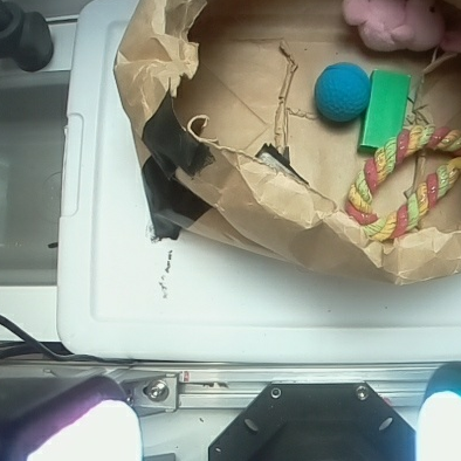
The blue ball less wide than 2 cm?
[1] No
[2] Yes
1
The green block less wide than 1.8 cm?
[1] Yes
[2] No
2
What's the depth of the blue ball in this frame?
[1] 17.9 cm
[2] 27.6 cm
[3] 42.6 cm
2
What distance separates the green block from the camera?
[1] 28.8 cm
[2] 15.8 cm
1
